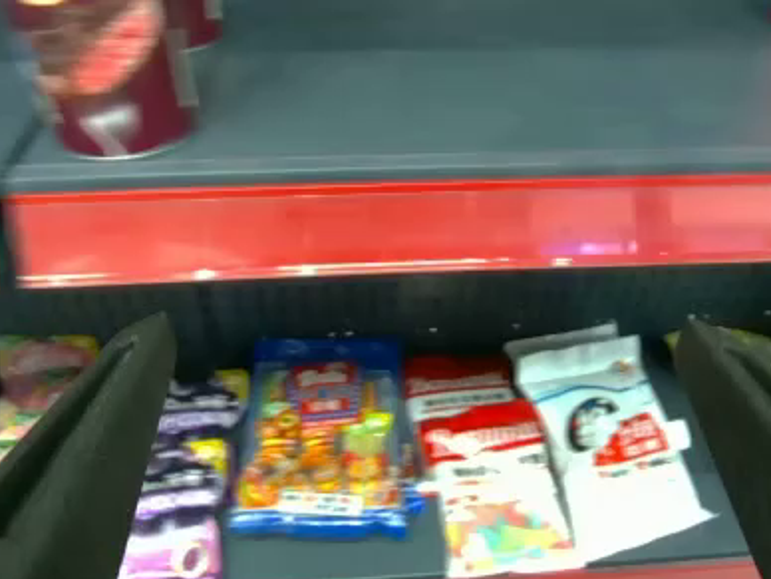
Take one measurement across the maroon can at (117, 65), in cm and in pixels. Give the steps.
Real span: about 6.4 cm
Edge pixels: (39, 88), (180, 47)
Span in the image = sqrt((180 - 39)^2 + (88 - 47)^2) = 147 px
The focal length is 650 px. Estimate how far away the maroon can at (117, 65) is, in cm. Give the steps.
Depth = focal length * real span / span in the image = 650 * 6.4 / 147 = 28.3 cm
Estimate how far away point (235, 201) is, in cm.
28.4
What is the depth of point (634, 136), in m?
0.313
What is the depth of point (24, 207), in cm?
28.5
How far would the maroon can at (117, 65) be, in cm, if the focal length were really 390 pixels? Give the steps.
Depth = focal length * real span / span in the image = 390 * 6.4 / 147 = 17.0 cm
